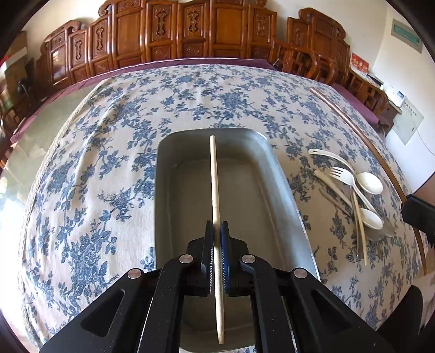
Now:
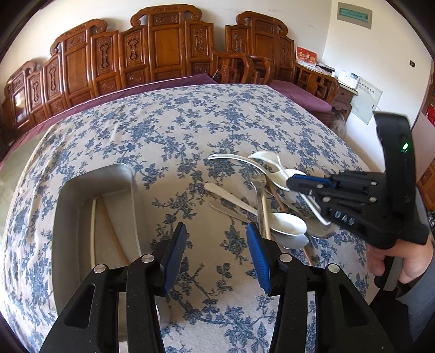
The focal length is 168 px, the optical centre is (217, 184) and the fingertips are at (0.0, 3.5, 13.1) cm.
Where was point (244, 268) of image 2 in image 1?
[344, 252]
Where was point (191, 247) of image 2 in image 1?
[310, 229]
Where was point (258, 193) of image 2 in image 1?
[350, 189]
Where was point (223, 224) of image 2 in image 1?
[331, 211]
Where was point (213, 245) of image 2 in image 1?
[324, 229]
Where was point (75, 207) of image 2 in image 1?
[168, 168]
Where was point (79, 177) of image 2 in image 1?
[186, 132]
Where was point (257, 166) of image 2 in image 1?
[347, 165]
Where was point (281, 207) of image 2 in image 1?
[364, 205]
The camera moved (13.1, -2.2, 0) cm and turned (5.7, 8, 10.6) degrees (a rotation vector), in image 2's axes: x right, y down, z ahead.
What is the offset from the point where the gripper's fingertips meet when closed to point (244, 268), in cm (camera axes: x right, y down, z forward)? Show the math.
Match in image 1: (344, 252)
Lens distortion: too large to triangulate
Estimated depth ≈ 17.8 cm
Right of the camera ≈ 3.2 cm
Down from the camera ≈ 9.8 cm
Offset = (right, down, depth) − fingertips = (3.2, 9.8, 17.8) − (0.0, 3.5, 13.1) = (3.2, 6.3, 4.7) cm
Between the fingers? no
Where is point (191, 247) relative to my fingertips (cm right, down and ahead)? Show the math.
Match in image 1: (310, 229)
Lens distortion: too large to triangulate
Estimated depth ≈ 19.1 cm
Right of the camera ≈ -3.1 cm
Down from the camera ≈ 7.5 cm
Offset = (right, down, depth) − fingertips = (-3.1, 7.5, 19.1) − (0.0, 3.5, 13.1) = (-3.1, 4.0, 6.0) cm
Between the fingers? no
